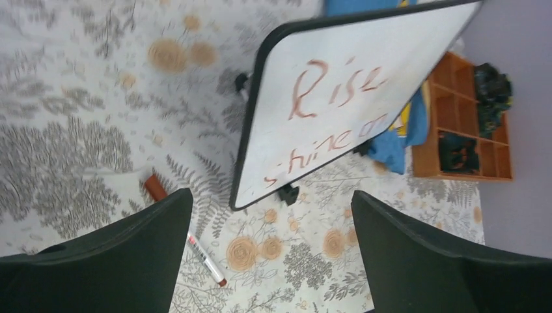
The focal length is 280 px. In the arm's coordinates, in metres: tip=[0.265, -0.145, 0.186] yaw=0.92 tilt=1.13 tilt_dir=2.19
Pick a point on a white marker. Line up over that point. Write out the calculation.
White marker: pixel (200, 251)
Where the gripper would land: (185, 201)
Error right in the image ≈ 0.018 m
Error up in the image ≈ -0.054 m
Image right, in the arm's axes = (cos(yaw), sin(yaw)) = (cos(0.92), sin(0.92)) = (0.606, 0.796)
Image up, in the arm's axes = (-sin(yaw), cos(yaw)) = (-0.796, 0.606)
Move = error right × image right + error up × image up = 0.018 × (0.606, 0.796) + (-0.054) × (-0.796, 0.606) = (0.054, -0.018) m
New position = tip + move = (0.265, -0.145) + (0.054, -0.018) = (0.319, -0.163) m
Length of the move = √(0.054² + (-0.018)²) = 0.057 m
Lined up already (within 0.02 m)? 0.057 ≥ 0.02, so no
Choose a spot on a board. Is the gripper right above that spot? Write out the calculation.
Board: pixel (344, 66)
Where the gripper would land: (185, 201)
Error right in the image ≈ 0.074 m
Error up in the image ≈ 0.101 m
Image right, in the arm's axes = (cos(yaw), sin(yaw)) = (cos(0.92), sin(0.92)) = (0.606, 0.796)
Image up, in the arm's axes = (-sin(yaw), cos(yaw)) = (-0.796, 0.606)
Move = error right × image right + error up × image up = 0.074 × (0.606, 0.796) + 0.101 × (-0.796, 0.606) = (-0.036, 0.120) m
New position = tip + move = (0.265, -0.145) + (-0.036, 0.120) = (0.229, -0.025) m
Length of the move = √((-0.036)² + 0.120²) = 0.125 m
Lined up (within 0.02 m)? 0.125 ≥ 0.02, so no
